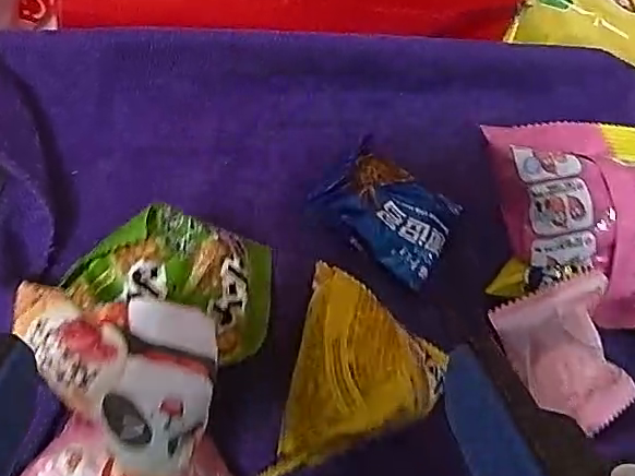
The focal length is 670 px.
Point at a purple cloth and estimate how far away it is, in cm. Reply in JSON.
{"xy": [211, 111], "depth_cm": 29.7}
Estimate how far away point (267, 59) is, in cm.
29.6
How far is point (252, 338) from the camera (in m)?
0.23
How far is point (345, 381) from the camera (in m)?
0.20
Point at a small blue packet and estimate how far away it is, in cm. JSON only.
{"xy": [391, 231], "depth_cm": 26.9}
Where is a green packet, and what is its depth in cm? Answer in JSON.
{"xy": [189, 275], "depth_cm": 21.0}
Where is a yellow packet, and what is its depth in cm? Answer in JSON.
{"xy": [352, 373], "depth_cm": 20.1}
